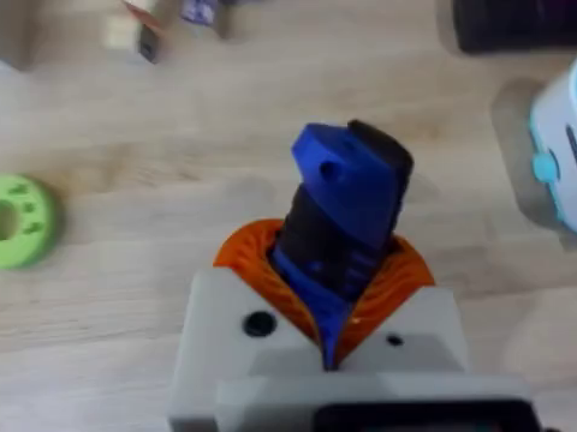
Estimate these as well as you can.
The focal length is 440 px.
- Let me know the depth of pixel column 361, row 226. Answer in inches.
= 6
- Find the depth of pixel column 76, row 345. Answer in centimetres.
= 42
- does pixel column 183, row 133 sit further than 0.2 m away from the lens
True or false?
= true
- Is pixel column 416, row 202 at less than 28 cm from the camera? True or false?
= false
